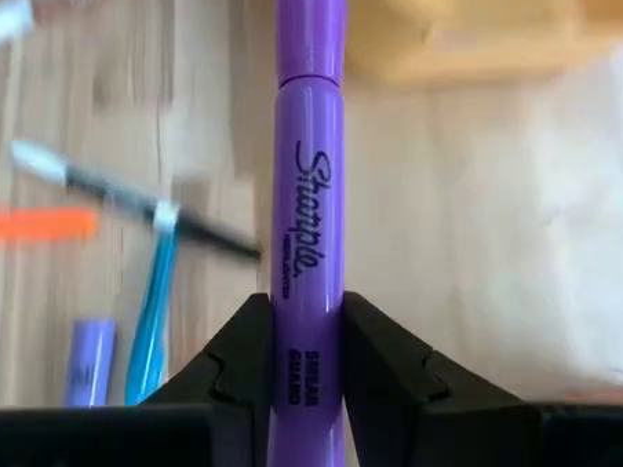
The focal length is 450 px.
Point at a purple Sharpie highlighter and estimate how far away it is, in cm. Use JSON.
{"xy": [308, 248], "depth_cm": 8.9}
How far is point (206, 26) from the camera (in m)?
0.27
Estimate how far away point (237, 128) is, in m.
0.25
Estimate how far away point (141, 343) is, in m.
0.21
